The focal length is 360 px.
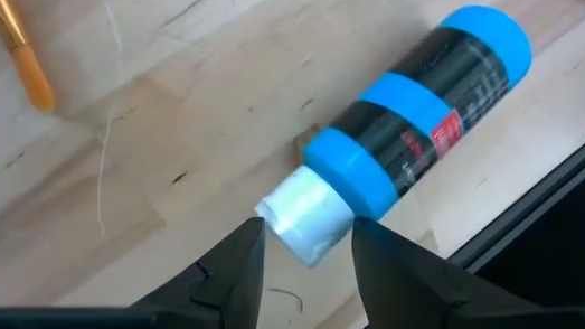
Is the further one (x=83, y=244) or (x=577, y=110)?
(x=577, y=110)

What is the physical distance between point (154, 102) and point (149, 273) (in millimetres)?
57

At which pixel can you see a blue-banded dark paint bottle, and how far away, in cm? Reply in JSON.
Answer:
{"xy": [422, 103], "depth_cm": 10.6}

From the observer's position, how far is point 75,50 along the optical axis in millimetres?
94

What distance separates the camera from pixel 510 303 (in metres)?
0.06

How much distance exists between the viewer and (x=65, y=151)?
3.92 inches

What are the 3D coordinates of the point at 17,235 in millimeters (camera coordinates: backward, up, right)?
(-100, -20, -79)

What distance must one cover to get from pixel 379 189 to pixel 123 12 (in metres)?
0.09

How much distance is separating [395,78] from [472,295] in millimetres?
69

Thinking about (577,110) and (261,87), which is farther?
(577,110)

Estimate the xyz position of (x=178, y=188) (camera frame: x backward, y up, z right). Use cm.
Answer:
(-11.6, -0.8, -3.7)

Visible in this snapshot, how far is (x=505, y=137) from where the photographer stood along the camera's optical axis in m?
0.17

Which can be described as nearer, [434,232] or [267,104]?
[267,104]

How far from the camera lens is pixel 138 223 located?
0.372 feet

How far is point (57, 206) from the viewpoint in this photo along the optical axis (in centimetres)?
10.3

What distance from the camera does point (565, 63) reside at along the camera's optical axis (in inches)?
6.90

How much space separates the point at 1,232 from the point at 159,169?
46mm

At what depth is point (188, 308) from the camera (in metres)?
0.06
